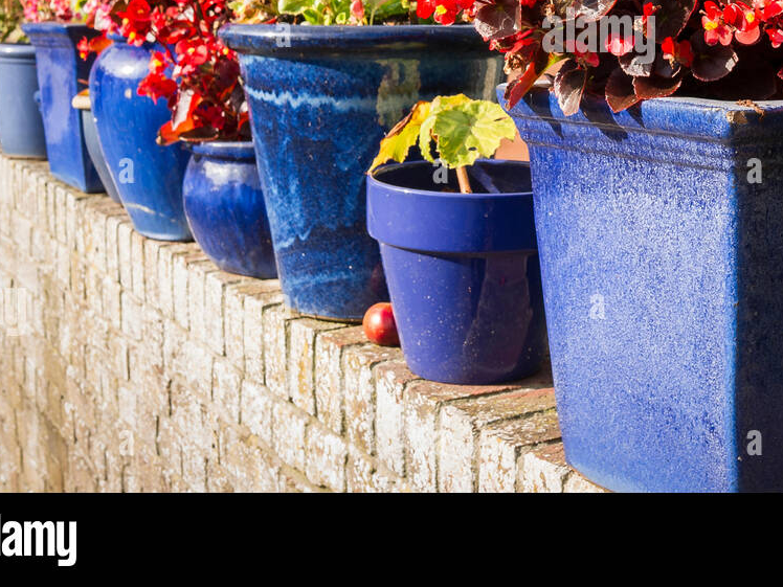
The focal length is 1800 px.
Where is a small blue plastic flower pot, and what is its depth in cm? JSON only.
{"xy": [461, 270], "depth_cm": 136.2}
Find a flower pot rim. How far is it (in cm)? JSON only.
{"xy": [724, 114], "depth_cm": 100.5}
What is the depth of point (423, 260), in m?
1.370
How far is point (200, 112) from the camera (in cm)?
186.3
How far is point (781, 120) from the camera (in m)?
1.009
